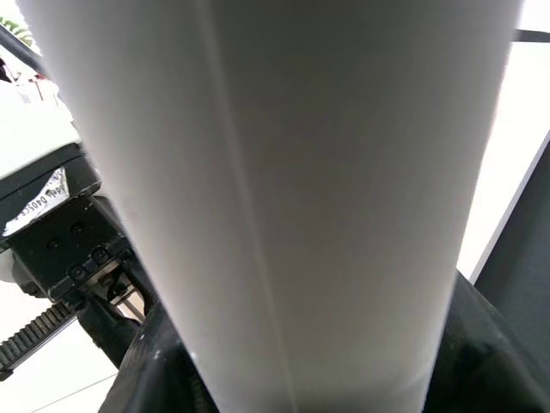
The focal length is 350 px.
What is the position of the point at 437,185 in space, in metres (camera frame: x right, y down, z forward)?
(0.021, -0.002, 0.046)

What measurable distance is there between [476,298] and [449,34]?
0.158 ft

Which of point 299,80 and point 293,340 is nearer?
point 299,80

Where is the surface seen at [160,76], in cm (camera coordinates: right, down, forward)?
(-1.3, -1.4, 3.9)

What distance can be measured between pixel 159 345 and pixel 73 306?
8.1 cm

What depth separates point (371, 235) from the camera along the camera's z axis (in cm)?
4.7

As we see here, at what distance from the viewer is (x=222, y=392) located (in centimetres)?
6.4

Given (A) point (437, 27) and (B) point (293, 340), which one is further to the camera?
(B) point (293, 340)

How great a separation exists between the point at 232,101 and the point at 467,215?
0.038m

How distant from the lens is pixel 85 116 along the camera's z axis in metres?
0.045

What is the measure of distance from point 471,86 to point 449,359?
47 millimetres

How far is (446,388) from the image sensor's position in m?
0.062

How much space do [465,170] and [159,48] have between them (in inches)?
1.62

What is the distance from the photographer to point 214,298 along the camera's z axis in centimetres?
5.5

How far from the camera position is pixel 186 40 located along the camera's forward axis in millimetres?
36

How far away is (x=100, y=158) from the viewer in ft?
0.160

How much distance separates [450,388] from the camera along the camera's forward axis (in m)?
0.062

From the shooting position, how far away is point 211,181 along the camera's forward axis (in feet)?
0.145

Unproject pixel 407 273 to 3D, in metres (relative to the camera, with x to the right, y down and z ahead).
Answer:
(0.020, 0.011, 0.052)
